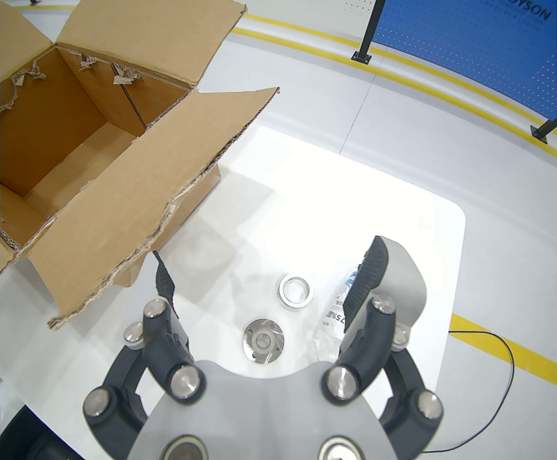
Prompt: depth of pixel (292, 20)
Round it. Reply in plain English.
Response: Maybe 1.6 m.

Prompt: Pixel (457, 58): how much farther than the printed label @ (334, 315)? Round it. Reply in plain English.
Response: Pixel (457, 58) is 1.1 m farther back.

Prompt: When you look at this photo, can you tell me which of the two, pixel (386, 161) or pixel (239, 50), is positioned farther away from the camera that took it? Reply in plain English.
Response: Pixel (239, 50) is more distant.

